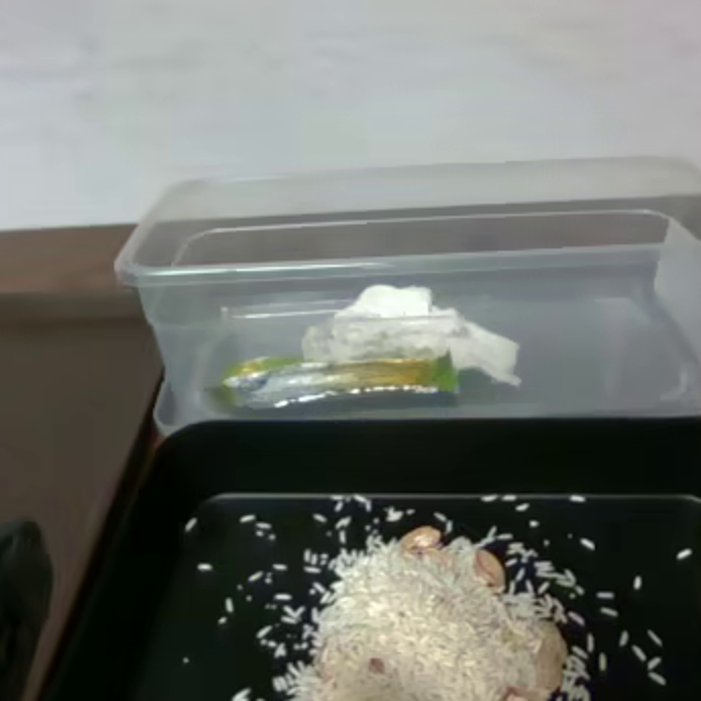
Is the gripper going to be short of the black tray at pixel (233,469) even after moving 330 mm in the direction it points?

no

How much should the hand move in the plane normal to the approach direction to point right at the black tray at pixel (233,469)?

left: 64 mm; down: 125 mm

